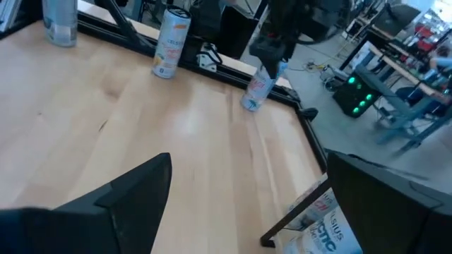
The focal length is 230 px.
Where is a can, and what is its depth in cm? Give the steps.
Pixel: (176, 21)
Edges: (158, 39), (183, 45)
Size in the image = sqrt((183 - 158)^2 + (45 - 39)^2) = 26 px
Real size ≈ 5.5 cm
Depth = focal length * real size / size in the image = 230 * 5.5 / 26 = 48.7 cm
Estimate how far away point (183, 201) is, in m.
0.350
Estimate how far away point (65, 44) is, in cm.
48.9
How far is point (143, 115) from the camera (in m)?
0.446
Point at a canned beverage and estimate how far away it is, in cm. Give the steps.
Pixel: (261, 85)
Edges: (253, 76), (271, 88)
Size in the image = sqrt((271 - 253)^2 + (88 - 76)^2) = 22 px
Real size ≈ 5.5 cm
Depth = focal length * real size / size in the image = 230 * 5.5 / 22 = 57.5 cm
